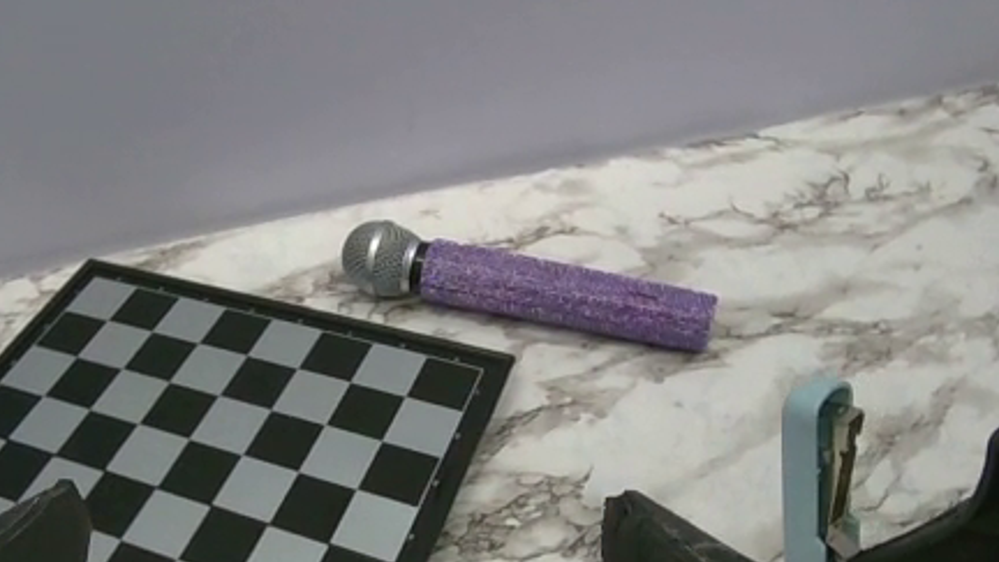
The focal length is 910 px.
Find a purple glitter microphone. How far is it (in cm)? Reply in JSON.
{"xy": [463, 276], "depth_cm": 58.1}
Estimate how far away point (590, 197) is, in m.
0.680
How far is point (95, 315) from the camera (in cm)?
61.2
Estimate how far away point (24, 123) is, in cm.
60.5
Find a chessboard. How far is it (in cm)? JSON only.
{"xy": [264, 454], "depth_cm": 51.5}
